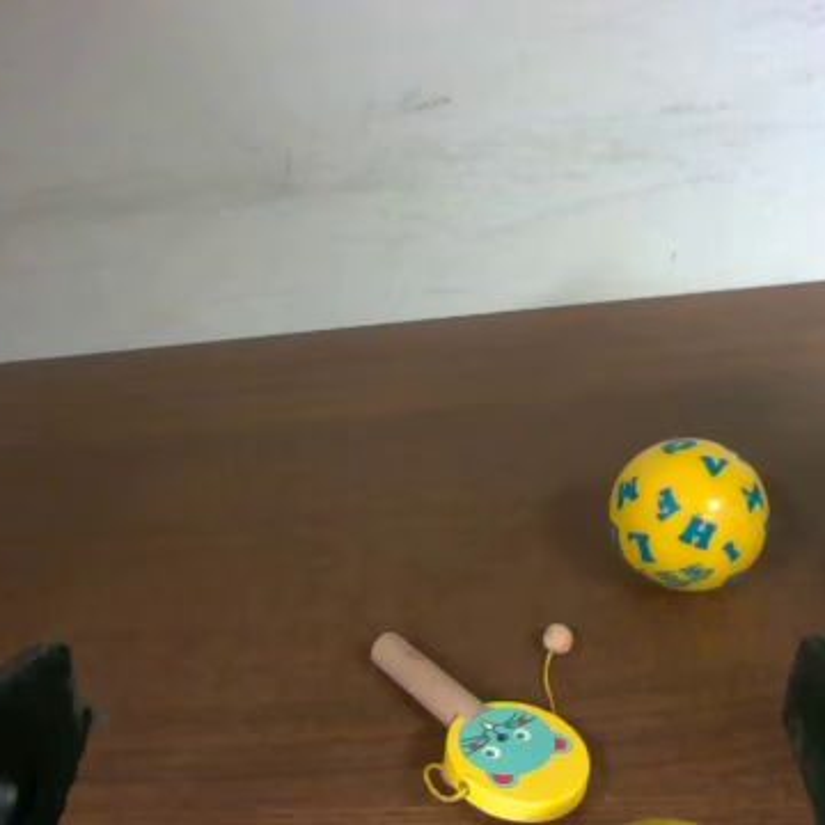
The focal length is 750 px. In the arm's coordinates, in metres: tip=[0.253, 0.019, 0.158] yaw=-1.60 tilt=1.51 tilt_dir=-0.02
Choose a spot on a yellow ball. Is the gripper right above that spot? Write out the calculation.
Yellow ball: pixel (686, 507)
Spot straight below the gripper: below the image
Error right in the image ≈ 0.085 m
Error up in the image ≈ 0.175 m
Image right, in the arm's axes = (cos(yaw), sin(yaw)) = (cos(-1.60), sin(-1.60)) = (-0.029, -1.000)
Image up, in the arm's axes = (-sin(yaw), cos(yaw)) = (1.000, -0.029)
Move = error right * image right + error up * image up = 0.085 * (-0.029, -1.000) + 0.175 * (1.000, -0.029) = (0.173, -0.090) m
Goal = tip + move = (0.253, 0.019) + (0.173, -0.090) = (0.426, -0.071) m
Distance to move = sqrt(0.173^2 + (-0.090)^2) = 0.195 m
Lined up (within 0.02 m)? 0.195 >= 0.02, so no
